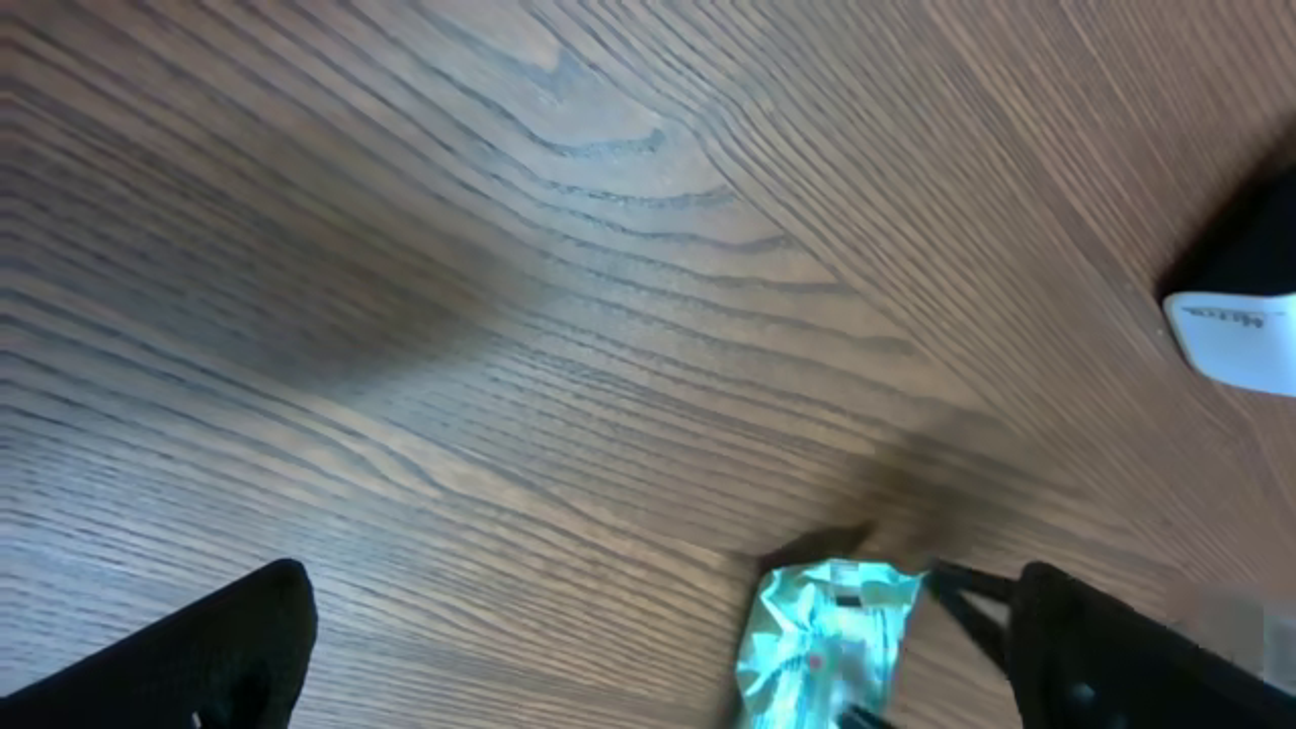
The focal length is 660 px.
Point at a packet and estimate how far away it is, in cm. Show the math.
Pixel: (823, 638)
Endpoints: (740, 643), (900, 643)
Apparent span = 900 − 740 = 160 px
Physical span ≈ 6.7 cm
Distance from the camera = focal length × physical span ÷ apparent span = 660 × 6.7 ÷ 160 = 27.6 cm
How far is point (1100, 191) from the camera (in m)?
0.295
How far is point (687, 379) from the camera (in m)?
0.241
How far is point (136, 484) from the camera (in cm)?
18.1
